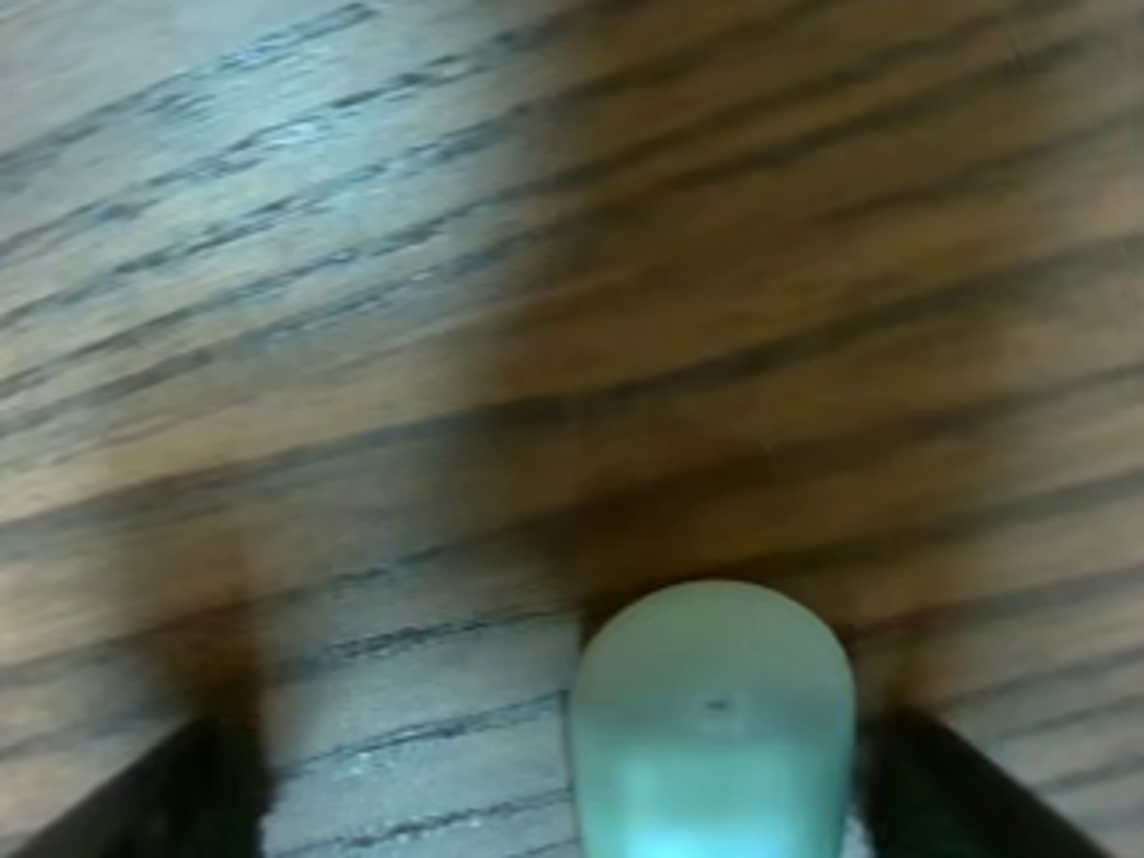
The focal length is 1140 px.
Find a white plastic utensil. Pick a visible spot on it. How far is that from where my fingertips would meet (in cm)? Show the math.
Where the fingertips would meet: pixel (543, 781), depth ≈ 9.5 cm
White plastic utensil: pixel (715, 670), depth ≈ 8.4 cm
Forward = object depth − fingertip depth = 8.4 − 9.5 = -1.1 cm
Right of the fingertips ≈ 1.3 cm
Down from the fingertips ≈ -1.2 cm
Straight-line distance = √(forward² + right² + down²) = √((-1.1)² + 1.3² + (-1.2)²) = 2.1 cm
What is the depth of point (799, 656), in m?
0.086
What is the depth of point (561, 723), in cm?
9.5
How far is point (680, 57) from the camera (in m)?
0.077
